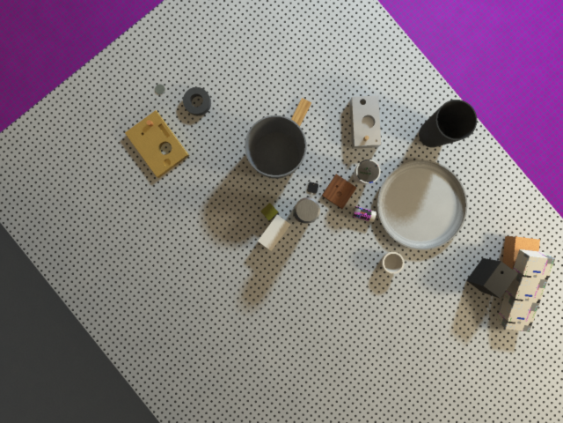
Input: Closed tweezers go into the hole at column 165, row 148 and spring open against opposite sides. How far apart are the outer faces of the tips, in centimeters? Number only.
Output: 3
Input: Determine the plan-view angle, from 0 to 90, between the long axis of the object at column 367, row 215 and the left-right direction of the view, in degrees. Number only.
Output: 16
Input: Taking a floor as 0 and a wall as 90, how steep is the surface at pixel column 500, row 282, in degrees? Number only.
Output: 0
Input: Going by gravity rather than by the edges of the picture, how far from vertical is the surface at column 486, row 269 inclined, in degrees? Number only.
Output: 0
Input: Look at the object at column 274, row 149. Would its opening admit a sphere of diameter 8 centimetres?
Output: yes
